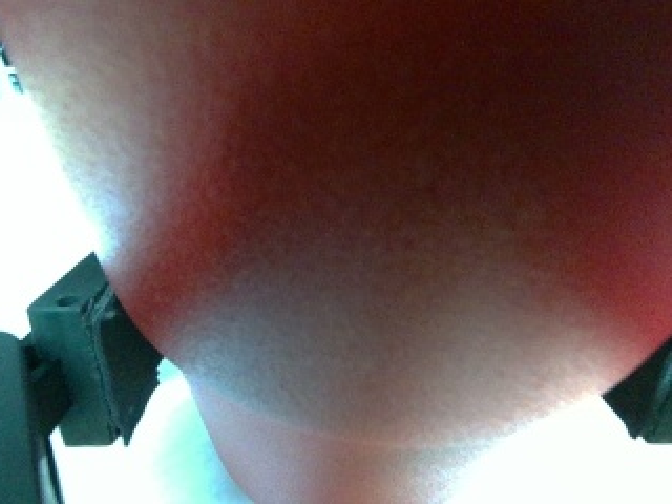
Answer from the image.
- Depth estimate for point x=622, y=454, please.
(A) 0.160 m
(B) 0.075 m
- (A)
- Depth estimate for point x=656, y=469, please.
(A) 0.156 m
(B) 0.075 m
- (A)
- Depth estimate for point x=17, y=303, please.
(A) 0.194 m
(B) 0.288 m
(C) 0.130 m
- (A)
- Depth estimate for point x=15, y=152, please.
(A) 0.141 m
(B) 0.276 m
- (B)
- Depth estimate for point x=15, y=112, please.
(A) 0.311 m
(B) 1.488 m
(C) 0.142 m
(D) 0.680 m
- (A)
- Depth estimate for point x=626, y=467, please.
(A) 0.078 m
(B) 0.156 m
- (B)
- What's the distance to point x=141, y=465 from the camera position?
(A) 0.134 m
(B) 0.015 m
(C) 0.032 m
(D) 0.065 m
- (A)
